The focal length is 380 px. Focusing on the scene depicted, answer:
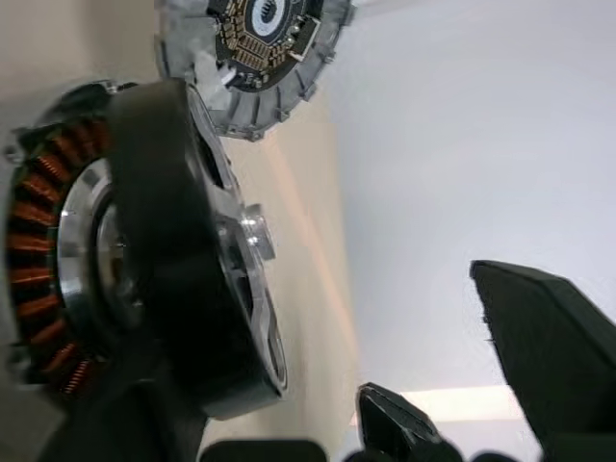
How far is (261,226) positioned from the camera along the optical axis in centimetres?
12.6

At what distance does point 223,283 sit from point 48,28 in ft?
0.300

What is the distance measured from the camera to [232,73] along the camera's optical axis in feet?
0.414

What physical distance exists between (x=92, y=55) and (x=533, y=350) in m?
0.142

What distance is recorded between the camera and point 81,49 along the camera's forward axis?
10.9cm

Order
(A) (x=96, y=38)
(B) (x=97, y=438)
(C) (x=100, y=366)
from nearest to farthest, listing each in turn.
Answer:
(B) (x=97, y=438) → (C) (x=100, y=366) → (A) (x=96, y=38)

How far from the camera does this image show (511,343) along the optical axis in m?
0.085

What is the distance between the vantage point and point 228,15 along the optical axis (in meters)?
0.112

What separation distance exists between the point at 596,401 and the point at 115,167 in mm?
89

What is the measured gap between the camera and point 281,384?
3.13 inches

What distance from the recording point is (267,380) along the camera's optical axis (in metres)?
0.070

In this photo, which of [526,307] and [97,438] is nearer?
[97,438]

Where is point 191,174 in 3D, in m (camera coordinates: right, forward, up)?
(-0.020, 0.063, 0.010)

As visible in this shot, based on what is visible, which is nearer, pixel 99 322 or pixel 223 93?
pixel 99 322

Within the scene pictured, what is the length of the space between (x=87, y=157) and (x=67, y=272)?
0.028m

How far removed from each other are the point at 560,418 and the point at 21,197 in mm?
113

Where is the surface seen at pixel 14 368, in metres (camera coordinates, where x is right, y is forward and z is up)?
(-0.058, 0.072, -0.026)

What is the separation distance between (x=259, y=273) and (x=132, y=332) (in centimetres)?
3.9

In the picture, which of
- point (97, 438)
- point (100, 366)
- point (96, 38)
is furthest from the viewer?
point (96, 38)

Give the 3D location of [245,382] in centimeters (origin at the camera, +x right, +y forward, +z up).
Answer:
(-1.2, 6.9, -2.7)

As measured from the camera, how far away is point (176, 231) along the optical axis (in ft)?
0.199

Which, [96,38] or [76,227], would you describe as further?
[96,38]

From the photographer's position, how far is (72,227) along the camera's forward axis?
83 mm
